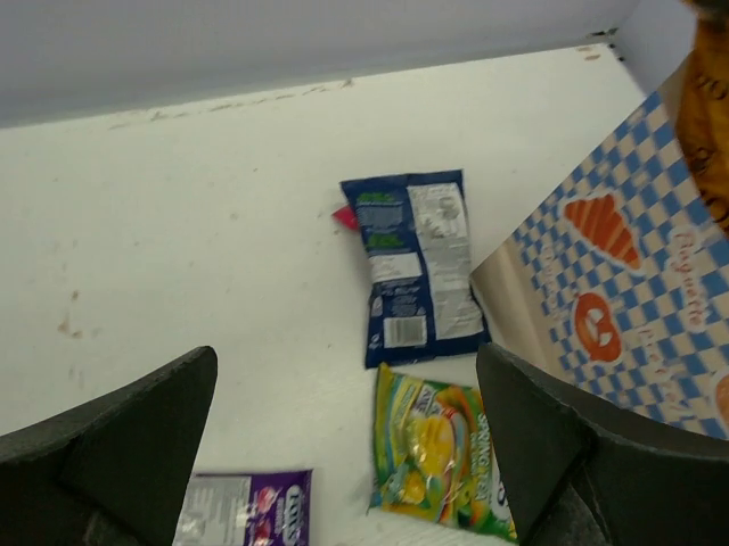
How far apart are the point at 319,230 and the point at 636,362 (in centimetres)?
31.4

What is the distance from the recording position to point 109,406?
3.61 inches

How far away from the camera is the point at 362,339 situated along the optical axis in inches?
17.28

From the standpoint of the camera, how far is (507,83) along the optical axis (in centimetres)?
62.2

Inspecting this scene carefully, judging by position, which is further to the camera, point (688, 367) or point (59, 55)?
point (59, 55)

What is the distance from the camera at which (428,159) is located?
1.777 feet

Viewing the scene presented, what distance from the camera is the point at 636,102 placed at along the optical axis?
26.01 inches

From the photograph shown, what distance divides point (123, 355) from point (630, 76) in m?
0.786

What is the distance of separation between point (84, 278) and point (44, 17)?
9.40 inches

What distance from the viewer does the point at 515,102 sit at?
24.00 inches

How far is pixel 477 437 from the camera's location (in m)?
0.392

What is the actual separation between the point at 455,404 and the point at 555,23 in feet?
1.980

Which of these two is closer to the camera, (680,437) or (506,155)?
(680,437)

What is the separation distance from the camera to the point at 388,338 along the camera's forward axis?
0.423 m

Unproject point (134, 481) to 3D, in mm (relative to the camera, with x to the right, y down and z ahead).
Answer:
(-50, 43, 93)

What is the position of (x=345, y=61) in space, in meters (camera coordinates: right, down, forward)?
(-0.034, -0.279, 0.574)

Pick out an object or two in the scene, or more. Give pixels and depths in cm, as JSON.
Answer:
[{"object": "purple packet", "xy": [245, 513], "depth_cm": 34.2}, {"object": "dark blue packet", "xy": [416, 267], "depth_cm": 43.5}, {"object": "yellow-green packet", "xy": [439, 461], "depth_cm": 37.1}]

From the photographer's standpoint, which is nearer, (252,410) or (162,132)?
(252,410)
